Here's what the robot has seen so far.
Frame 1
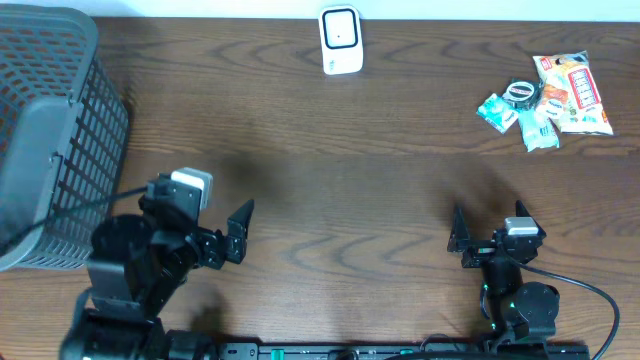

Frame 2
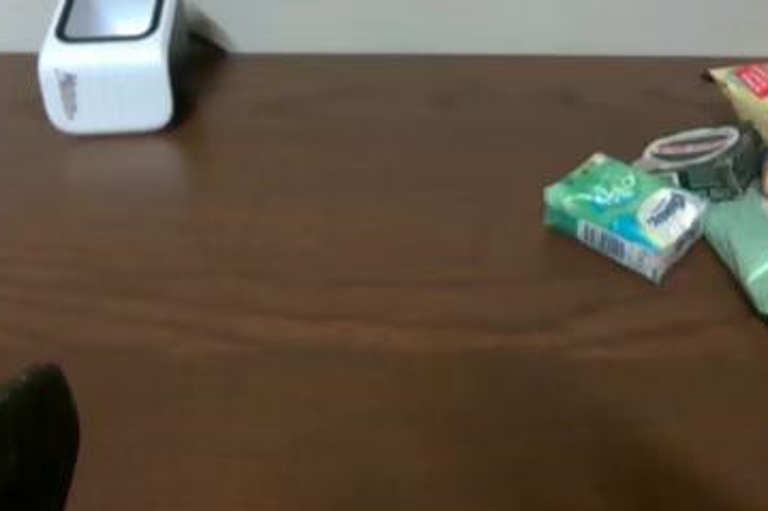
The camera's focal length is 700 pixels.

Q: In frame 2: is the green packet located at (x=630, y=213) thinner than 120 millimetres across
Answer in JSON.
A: {"result": true}
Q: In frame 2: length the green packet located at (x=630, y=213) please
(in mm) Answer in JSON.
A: {"result_mm": 75}
